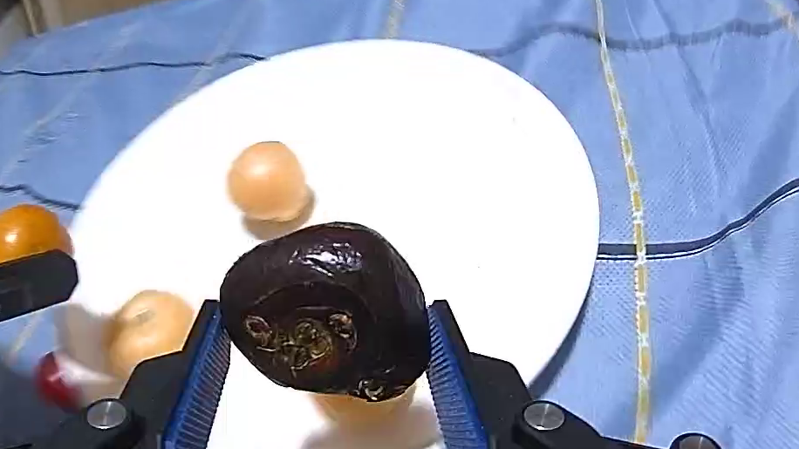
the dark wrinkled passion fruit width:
1.7 inches
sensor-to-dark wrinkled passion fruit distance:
4.1 inches
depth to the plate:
10.6 inches
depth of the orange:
6.8 inches
